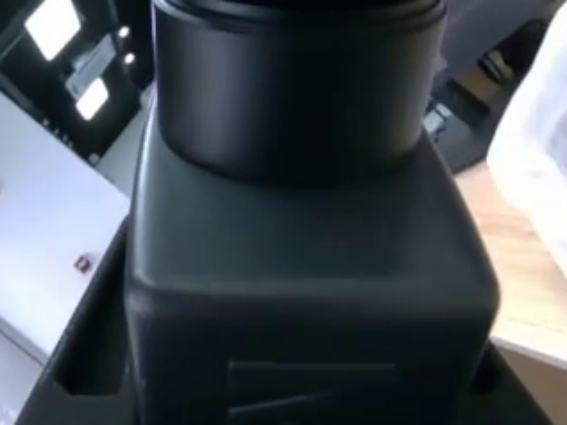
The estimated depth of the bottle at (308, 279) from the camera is 5.7 centimetres.
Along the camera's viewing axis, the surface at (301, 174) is 6.7 centimetres out.
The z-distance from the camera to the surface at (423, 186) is 7.0 centimetres.
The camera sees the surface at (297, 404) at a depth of 6.3 centimetres.
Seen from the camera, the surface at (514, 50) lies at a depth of 99.7 centimetres.
